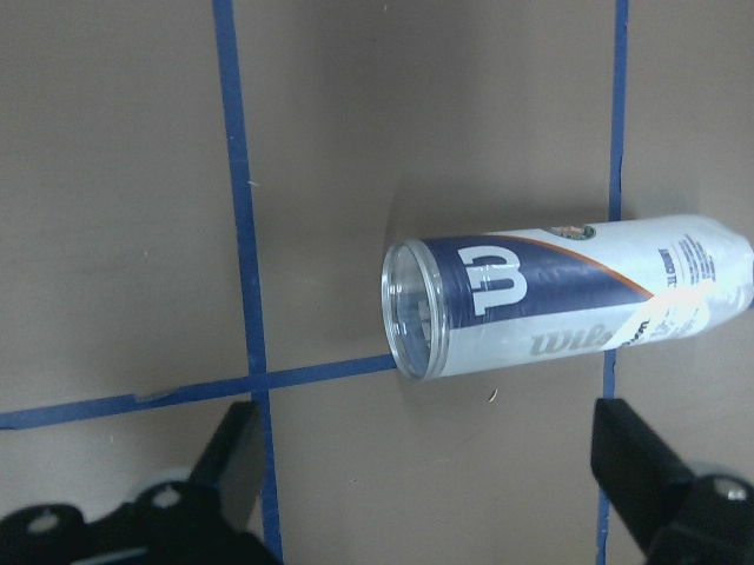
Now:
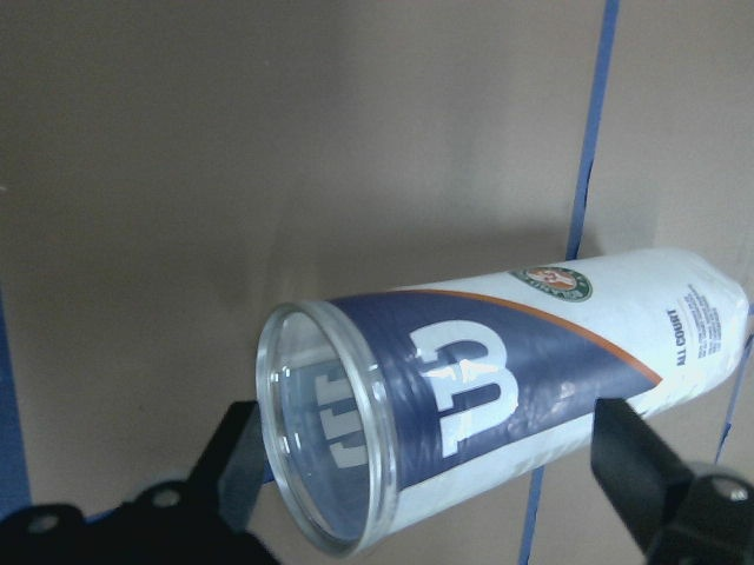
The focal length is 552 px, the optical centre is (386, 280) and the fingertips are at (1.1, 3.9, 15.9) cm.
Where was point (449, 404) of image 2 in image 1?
[478, 286]
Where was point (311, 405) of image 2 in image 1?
[414, 308]
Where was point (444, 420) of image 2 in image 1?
[475, 294]
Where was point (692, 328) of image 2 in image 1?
[682, 263]
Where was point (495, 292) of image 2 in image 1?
[520, 234]
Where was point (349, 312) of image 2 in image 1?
[428, 243]
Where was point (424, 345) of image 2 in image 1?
[465, 256]
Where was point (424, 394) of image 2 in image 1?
[464, 281]
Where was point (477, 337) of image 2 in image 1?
[501, 254]
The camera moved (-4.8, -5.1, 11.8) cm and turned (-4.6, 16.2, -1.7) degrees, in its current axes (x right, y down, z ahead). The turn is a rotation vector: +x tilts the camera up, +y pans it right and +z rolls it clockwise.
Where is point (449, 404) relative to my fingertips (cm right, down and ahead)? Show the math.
Match in image 1: (478, 286)
Lens distortion: small
Corrected for the turn = (478, 286) rotated by (4.6, -16.2, 1.7) degrees = (321, 242)
Shift in y = 242 − 404 = -162 px
Pixels from centre = 242 − 280 = -38 px
Depth = (focal length × move down − pixels from centre × move ahead) / shift = (552 × (-5.1) − (-38) × 11.8) / (-162) = (-2815.2 − (-448.4)) / (-162) = -2366.8 / (-162) = 14.6 cm
Right of the camera = (x − centre x) × depth / focal length = (449 − 386) × 14.6 / 552 = 1.7 cm
Down from the camera = (y − centre y) × depth / focal length = (404 − 280) × 14.6 / 552 = 3.3 cm
From the fingertips = (right, down, depth) − fingertips = (1.7, 3.3, 14.6) − (1.1, 3.9, 15.9) = (0.6, -0.6, -1.3) cm
Between the fingers? yes
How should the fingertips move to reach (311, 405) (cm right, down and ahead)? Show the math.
Match in image 1: (414, 308)
Lens distortion: small
Corrected for the turn = (414, 308) rotated by (4.6, -16.2, 1.7) degrees = (255, 262)
Shift in y = 262 − 405 = -143 px
Pixels from centre = 262 − 280 = -18 px
Depth = (focal length × move down − pixels from centre × move ahead) / shift = (552 × (-5.1) − (-18) × 11.8) / (-143) = (-2815.2 − (-212.4)) / (-143) = -2602.8 / (-143) = 18.2 cm
Right of the camera = (x − centre x) × depth / focal length = (311 − 386) × 18.2 / 552 = -2.5 cm
Down from the camera = (y − centre y) × depth / focal length = (405 − 280) × 18.2 / 552 = 4.1 cm
From the fingertips = (right, down, depth) − fingertips = (-2.5, 4.1, 18.2) − (1.1, 3.9, 15.9) = (-3.6, 0.2, 2.3) cm
Between the fingers? no
